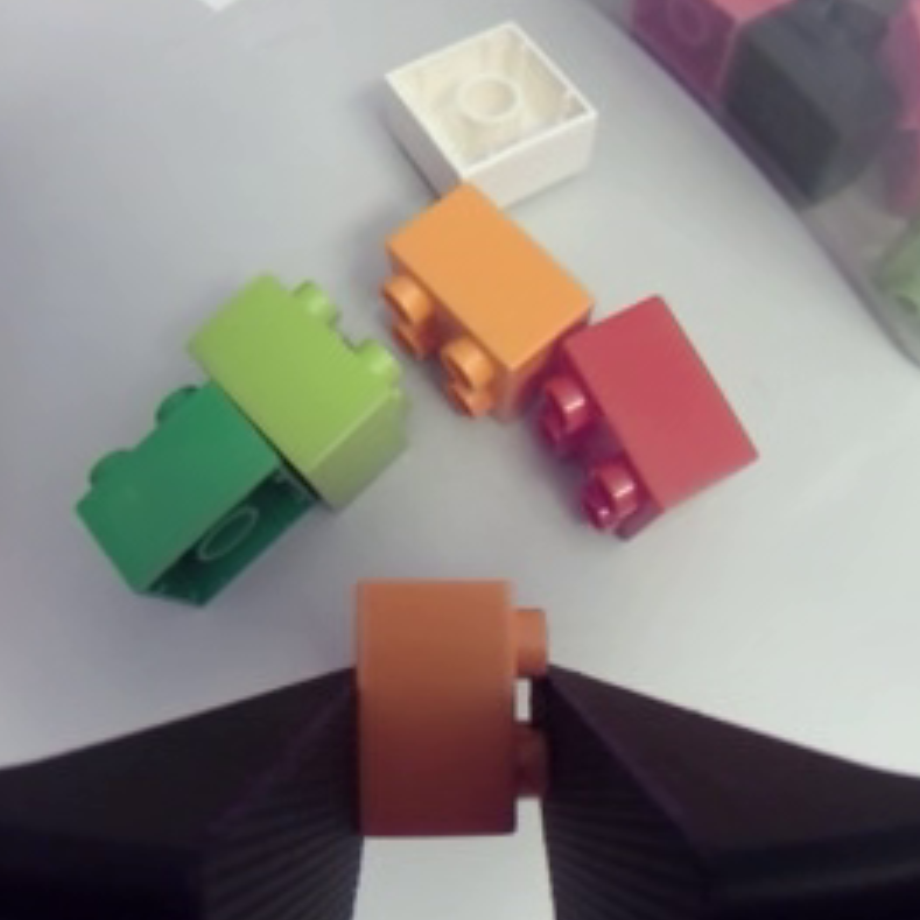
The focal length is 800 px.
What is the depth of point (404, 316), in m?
0.136
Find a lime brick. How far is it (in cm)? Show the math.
Location: (302, 383)
Edge pixels: (261, 429), (350, 340)
Apparent size = √((350 − 261)² + (429 − 340)²) = 126 px
Real size ≈ 2.0 cm
Distance from the camera = focal length × real size ÷ apparent size = 800 × 2.0 ÷ 126 = 12.7 cm
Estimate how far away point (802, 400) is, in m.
0.154
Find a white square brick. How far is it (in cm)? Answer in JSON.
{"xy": [494, 113], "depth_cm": 14.9}
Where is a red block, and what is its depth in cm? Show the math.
Location: (652, 411)
Edge pixels: (580, 330), (681, 502)
Apparent size = √((681 − 580)² + (502 − 330)²) = 199 px
Real size ≈ 3.1 cm
Distance from the camera = focal length × real size ÷ apparent size = 800 × 3.1 ÷ 199 = 12.5 cm
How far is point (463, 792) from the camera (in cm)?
8.9
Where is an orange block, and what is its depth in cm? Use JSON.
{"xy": [487, 285], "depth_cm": 12.7}
